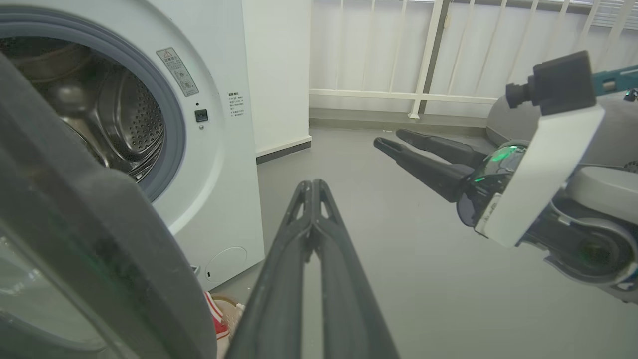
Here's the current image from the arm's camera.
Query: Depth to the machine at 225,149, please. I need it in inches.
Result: roughly 19.8 in
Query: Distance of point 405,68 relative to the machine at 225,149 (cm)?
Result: roughly 154.5 cm
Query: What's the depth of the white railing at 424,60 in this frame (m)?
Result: roughly 1.596 m
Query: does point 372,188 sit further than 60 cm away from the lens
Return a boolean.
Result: true
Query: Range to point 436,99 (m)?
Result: roughly 1.713 m
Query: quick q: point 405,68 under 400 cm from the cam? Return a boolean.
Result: true
